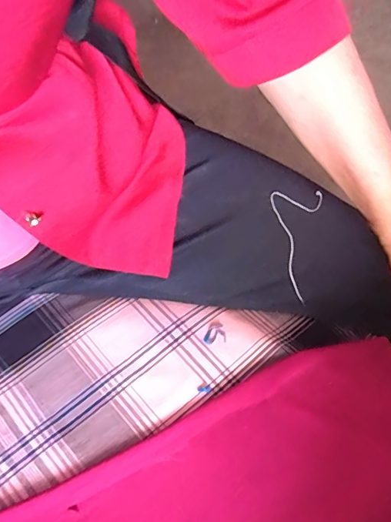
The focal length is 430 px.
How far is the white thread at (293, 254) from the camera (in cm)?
41.8
